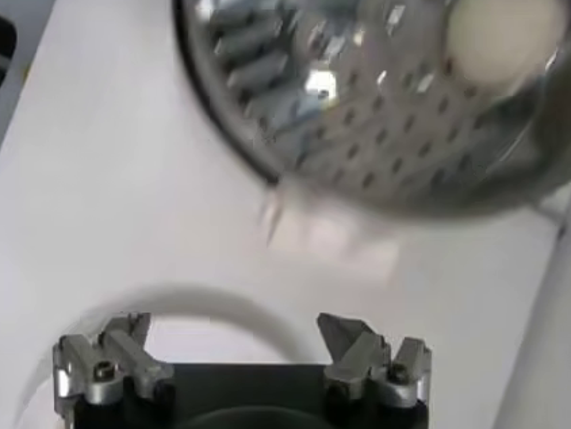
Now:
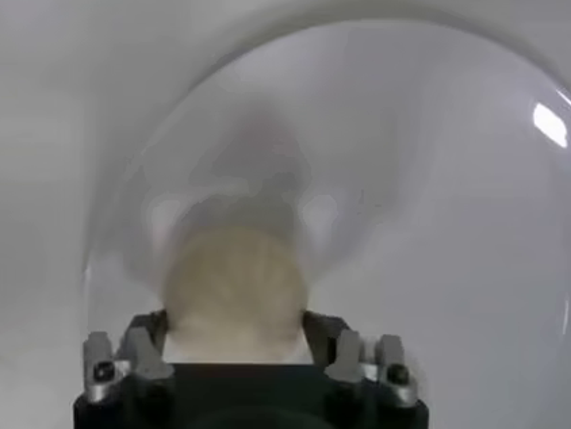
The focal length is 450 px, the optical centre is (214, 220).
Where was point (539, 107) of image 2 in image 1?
hidden
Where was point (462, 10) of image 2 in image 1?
[256, 311]
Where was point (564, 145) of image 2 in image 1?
hidden
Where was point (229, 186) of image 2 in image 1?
hidden
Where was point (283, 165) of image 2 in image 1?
hidden
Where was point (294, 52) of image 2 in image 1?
[150, 328]
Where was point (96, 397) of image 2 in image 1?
on the gripper
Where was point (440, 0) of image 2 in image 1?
[245, 304]
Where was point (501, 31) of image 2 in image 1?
[276, 326]
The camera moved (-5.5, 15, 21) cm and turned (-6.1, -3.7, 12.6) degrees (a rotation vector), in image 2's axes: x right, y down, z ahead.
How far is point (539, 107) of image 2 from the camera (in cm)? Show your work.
Match in image 1: hidden, so can't triangulate
Estimated depth ~ 24.3 cm
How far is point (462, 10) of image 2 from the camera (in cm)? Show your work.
Match in image 1: (256, 311)
Lens distortion: small
Without the rotation = (256, 311) rotated by (6.1, 3.7, -12.6) degrees = (298, 249)
Shift in y = 249 - 10 = 239 px
Pixels from centre = 249 - 220 = 29 px
Depth = (focal length * move down - pixels from centre * move ahead) / shift = (450 * 15 - 29 * 21) / 239 = (6750 - 609) / 239 = 6141 / 239 = 25.7 cm
